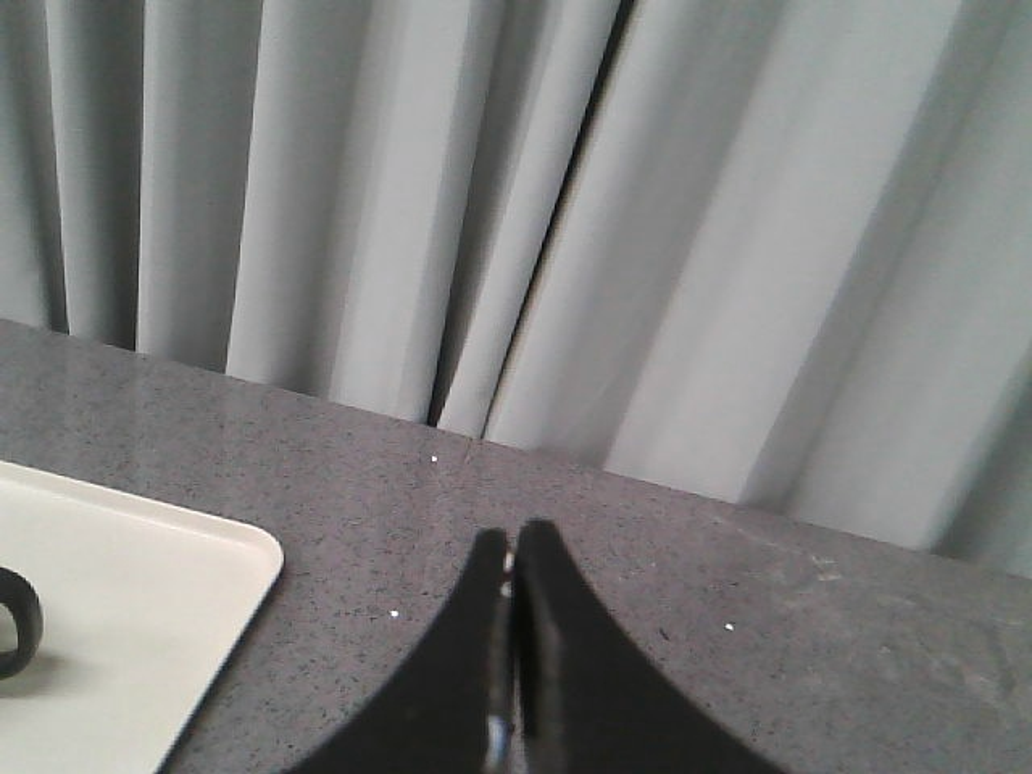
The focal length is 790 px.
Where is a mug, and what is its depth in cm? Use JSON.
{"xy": [23, 597], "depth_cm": 38.4}
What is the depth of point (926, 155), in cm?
59.0
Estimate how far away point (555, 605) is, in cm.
8.8
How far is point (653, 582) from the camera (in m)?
0.58
